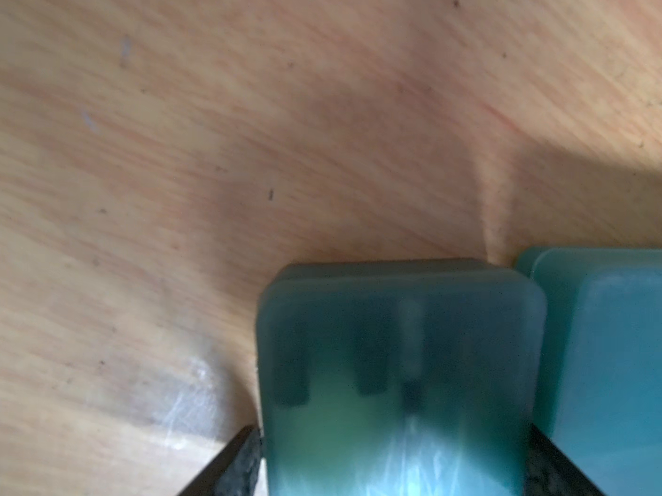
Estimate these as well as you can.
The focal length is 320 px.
Q: Say the depth of the spot at (567, 47). Report lengths in mm. Roughly is fine.
A: about 84 millimetres
Q: Need depth of the spot at (222, 79) from the camera. Report lengths in mm. Roughly is fine.
A: about 82 millimetres
Q: Where along the depth axis is the spot at (590, 119), counting from the camera, in mm? Roughly is fine.
A: about 88 millimetres
